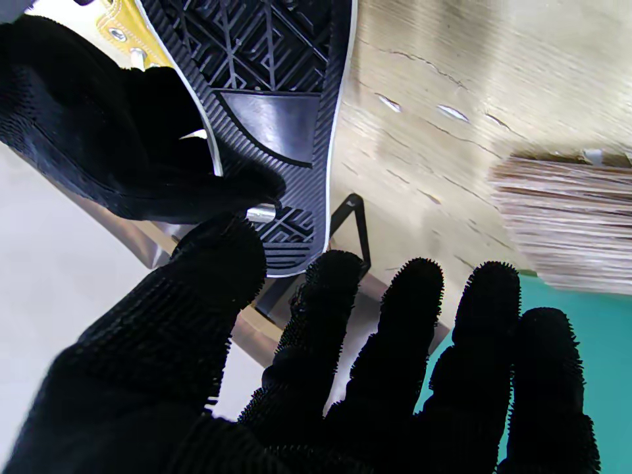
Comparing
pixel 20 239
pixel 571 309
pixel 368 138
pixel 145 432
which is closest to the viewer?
pixel 145 432

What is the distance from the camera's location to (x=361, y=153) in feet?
0.98

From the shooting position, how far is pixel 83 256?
62.8 cm

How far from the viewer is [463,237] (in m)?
0.29

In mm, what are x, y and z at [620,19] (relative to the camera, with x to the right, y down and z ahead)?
(98, -70, 111)

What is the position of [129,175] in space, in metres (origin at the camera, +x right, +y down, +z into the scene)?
(-0.081, -0.027, 0.163)

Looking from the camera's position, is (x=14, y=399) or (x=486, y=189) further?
(x=14, y=399)

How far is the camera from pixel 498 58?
15.1cm

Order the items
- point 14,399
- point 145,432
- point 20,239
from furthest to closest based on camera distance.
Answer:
point 20,239
point 14,399
point 145,432

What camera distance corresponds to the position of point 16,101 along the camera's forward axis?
0.15m

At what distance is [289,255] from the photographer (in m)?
0.20

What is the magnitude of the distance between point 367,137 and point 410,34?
3.99 inches

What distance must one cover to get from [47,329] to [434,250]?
0.60 metres

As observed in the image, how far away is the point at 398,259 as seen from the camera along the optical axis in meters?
0.43

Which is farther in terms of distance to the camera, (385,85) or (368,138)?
(368,138)

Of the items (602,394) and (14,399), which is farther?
(14,399)

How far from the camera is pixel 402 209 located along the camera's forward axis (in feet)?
1.06

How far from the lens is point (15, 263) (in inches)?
24.97

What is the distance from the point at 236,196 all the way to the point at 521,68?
13.7 centimetres

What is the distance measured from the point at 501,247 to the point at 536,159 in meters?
0.10

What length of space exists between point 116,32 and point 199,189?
8.44 inches

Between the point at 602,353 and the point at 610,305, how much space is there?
0.03 meters

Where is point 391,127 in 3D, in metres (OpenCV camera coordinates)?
(0.051, -0.073, 0.242)
